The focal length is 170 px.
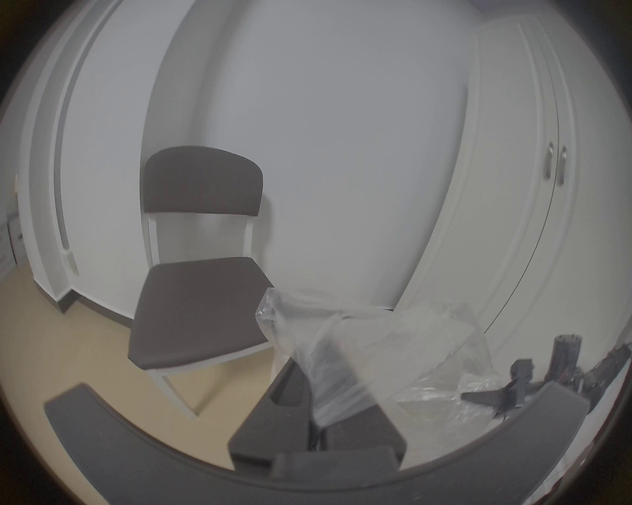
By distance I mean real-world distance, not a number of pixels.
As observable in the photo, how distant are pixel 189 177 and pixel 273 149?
0.341 meters

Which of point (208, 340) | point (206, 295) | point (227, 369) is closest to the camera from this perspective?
point (208, 340)

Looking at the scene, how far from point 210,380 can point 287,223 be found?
0.748m

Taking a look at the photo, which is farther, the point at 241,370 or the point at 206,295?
the point at 241,370

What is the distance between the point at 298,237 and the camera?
0.782 meters

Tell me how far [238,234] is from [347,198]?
515 mm

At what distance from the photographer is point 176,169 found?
37.2 cm

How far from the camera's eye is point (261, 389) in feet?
1.823

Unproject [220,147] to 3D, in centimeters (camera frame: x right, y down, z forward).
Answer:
(-38.1, -42.1, 55.6)

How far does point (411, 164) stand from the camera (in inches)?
27.85

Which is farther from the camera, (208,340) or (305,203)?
(305,203)

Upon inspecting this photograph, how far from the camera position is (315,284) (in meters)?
0.915

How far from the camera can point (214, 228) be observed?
2.255 feet

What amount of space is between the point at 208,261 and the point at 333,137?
0.672 meters

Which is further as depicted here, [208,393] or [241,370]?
[241,370]

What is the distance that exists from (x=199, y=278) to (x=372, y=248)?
78.5cm

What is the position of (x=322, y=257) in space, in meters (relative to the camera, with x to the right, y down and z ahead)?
(0.032, 0.023, 0.851)

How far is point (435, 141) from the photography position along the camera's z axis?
2.170 ft

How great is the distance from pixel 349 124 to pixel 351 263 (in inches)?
26.02

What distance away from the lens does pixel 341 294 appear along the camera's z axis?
0.980m

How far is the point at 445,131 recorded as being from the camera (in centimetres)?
63.8

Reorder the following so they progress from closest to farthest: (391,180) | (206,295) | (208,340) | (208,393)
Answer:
(208,340) < (206,295) < (208,393) < (391,180)

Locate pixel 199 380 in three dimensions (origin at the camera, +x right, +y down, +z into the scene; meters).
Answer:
(-0.468, 0.512, 0.497)
